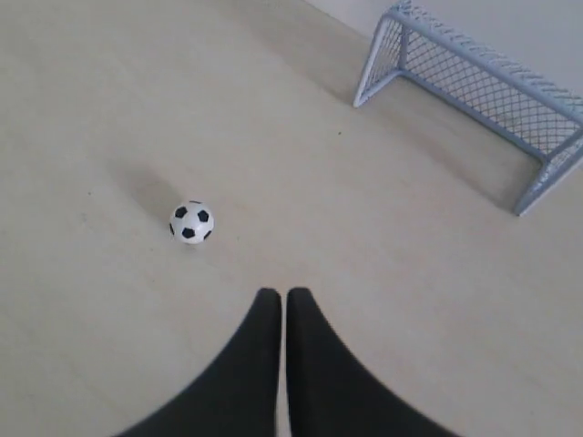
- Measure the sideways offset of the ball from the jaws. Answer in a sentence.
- The lateral offset of the ball from the gripper fingertips is 7.4 centimetres left.
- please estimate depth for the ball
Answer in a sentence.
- The ball has a depth from the camera of 35.2 centimetres.
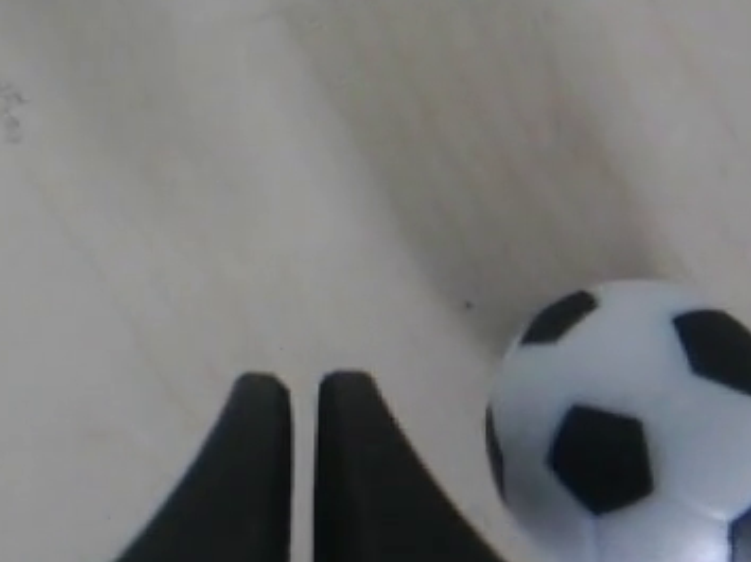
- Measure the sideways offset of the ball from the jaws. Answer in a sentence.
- The lateral offset of the ball from the gripper fingertips is 3.4 centimetres right.
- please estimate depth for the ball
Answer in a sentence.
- The ball has a depth from the camera of 10.1 centimetres.
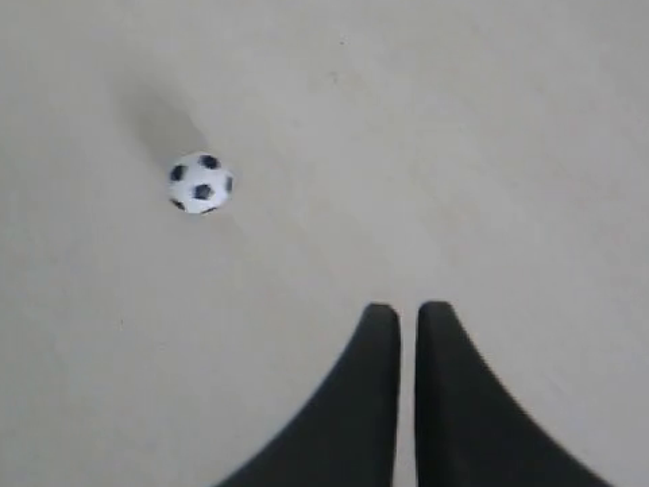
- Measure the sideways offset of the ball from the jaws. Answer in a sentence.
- The lateral offset of the ball from the gripper fingertips is 12.3 centimetres left.
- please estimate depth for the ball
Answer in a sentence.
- The ball has a depth from the camera of 39.9 centimetres.
